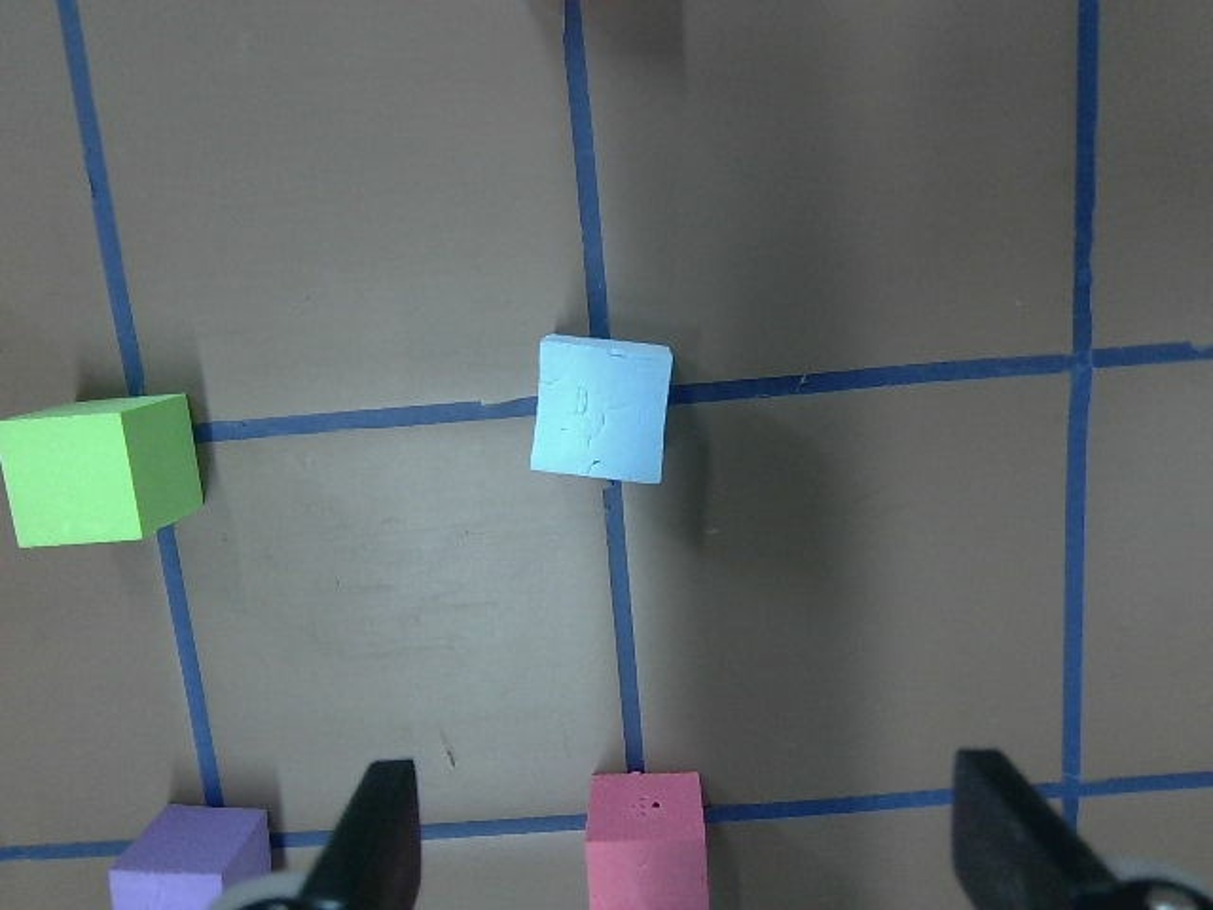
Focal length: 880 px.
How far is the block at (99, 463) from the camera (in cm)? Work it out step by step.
Physical span: about 6.3 cm
Edges: (92, 403), (108, 540)
Span in the image = sqrt((108 - 92)^2 + (540 - 403)^2) = 138 px
Depth = focal length * physical span / span in the image = 880 * 6.3 / 138 = 40.2 cm
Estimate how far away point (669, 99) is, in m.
0.418
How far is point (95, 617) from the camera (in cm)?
47.5
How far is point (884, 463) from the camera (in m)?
0.450
